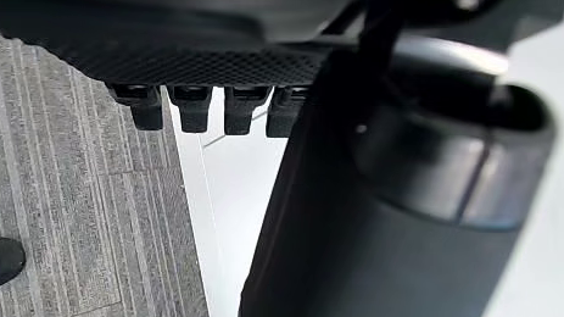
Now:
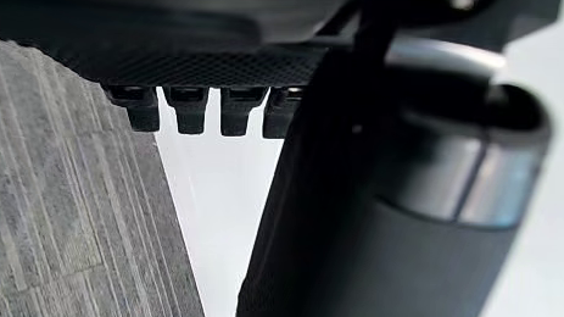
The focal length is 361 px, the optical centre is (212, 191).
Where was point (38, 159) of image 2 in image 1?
[70, 195]
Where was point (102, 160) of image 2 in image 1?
[131, 199]
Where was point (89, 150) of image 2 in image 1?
[119, 189]
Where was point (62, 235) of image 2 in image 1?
[85, 271]
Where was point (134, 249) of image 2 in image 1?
[153, 289]
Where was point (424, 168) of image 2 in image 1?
on the gripper
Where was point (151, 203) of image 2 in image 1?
[174, 244]
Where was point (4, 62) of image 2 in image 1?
[49, 102]
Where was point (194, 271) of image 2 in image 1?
[210, 314]
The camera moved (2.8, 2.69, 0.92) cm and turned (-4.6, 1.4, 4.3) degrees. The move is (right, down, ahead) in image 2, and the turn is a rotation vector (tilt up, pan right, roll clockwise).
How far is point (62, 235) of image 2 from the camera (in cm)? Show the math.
Match in image 1: (85, 271)
Lens distortion: small
Corrected for the turn = (85, 271) rotated by (4.6, -1.4, -4.3) degrees = (82, 251)
Disparity in x = 82 - 62 = 20 px
Pixels from centre = 82 - 212 = -130 px
Depth = (focal length × move right - pixels from centre × move ahead) / disparity = (361 × 2.8 - (-130) × 0.92) / 20 = (1010.8 - (-119.6)) / 20 = 1130.4 / 20 = 56.5 cm
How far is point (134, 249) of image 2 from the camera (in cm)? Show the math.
Match in image 1: (153, 289)
Lens distortion: small
Corrected for the turn = (153, 289) rotated by (4.6, -1.4, -4.3) degrees = (151, 263)
Disparity in x = 151 - 134 = 17 px
Pixels from centre = 151 - 212 = -61 px
Depth = (focal length × move right - pixels from centre × move ahead) / disparity = (361 × 2.8 - (-61) × 0.92) / 17 = (1010.8 - (-56.12)) / 17 = 1066.92 / 17 = 62.8 cm
